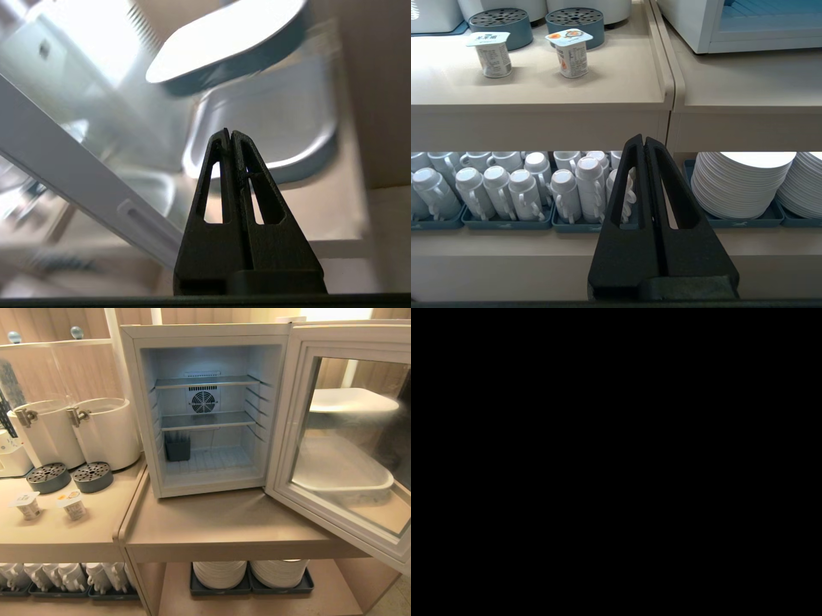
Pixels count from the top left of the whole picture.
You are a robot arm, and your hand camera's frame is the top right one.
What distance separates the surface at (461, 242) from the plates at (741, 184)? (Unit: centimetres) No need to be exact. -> Roughly 80 cm.
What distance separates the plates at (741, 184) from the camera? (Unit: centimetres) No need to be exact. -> Roughly 72 cm.
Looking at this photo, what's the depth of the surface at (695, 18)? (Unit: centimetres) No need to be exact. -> Roughly 51 cm.
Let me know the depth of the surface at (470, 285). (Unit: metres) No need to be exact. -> Roughly 0.92 m.
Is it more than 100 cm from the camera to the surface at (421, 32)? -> No.
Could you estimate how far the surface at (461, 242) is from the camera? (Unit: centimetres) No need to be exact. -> Roughly 82 cm.
